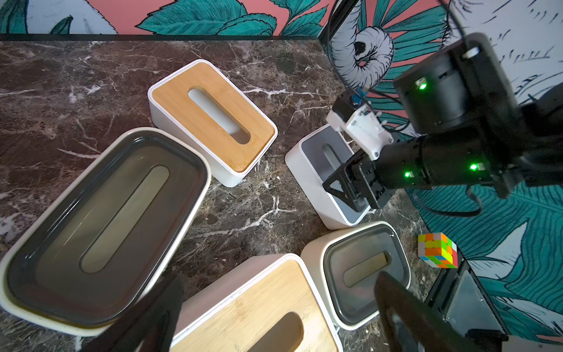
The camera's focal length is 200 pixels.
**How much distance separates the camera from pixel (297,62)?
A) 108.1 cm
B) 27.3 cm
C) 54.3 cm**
C

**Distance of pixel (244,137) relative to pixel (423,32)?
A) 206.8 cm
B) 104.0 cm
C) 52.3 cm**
C

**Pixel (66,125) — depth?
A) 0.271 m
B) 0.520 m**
A

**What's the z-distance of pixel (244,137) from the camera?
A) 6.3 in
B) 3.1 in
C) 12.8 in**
C

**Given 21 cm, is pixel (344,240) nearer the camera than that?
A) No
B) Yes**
A

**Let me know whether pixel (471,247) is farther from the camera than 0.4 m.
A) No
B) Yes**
B

